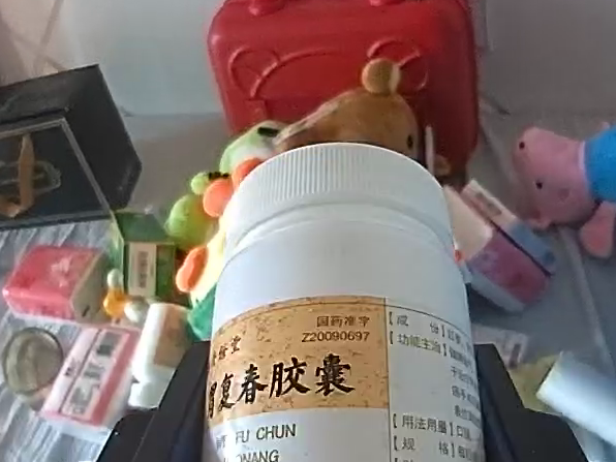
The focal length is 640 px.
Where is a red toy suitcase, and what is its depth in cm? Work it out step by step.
Location: (346, 45)
Edges: (214, 12), (477, 67)
Span in the image = sqrt((477 - 214)^2 + (67 - 12)^2) = 269 px
Real span ≈ 29.0 cm
Depth = focal length * real span / span in the image = 640 * 29.0 / 269 = 69.0 cm
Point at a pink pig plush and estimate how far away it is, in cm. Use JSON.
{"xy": [584, 170], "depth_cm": 60.5}
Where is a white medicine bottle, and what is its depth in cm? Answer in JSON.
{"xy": [341, 366], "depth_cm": 9.2}
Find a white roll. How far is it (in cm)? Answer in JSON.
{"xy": [599, 397], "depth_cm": 46.0}
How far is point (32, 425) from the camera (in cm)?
57.6
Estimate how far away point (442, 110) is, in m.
0.664
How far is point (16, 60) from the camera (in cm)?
96.3
